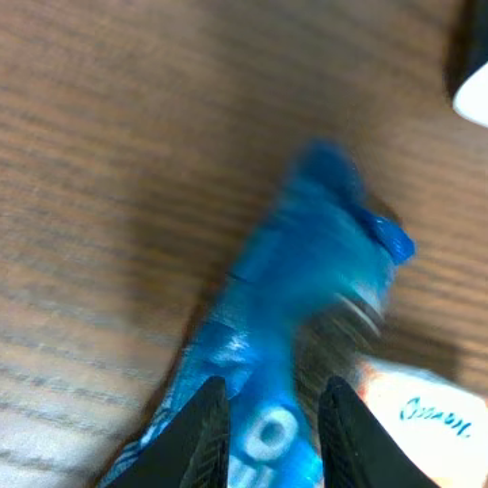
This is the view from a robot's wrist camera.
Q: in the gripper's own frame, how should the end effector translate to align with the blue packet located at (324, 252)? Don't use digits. Right by seventeen millimetres / up by ten millimetres.
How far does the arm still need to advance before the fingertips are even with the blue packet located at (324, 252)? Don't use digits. Fifty millimetres.
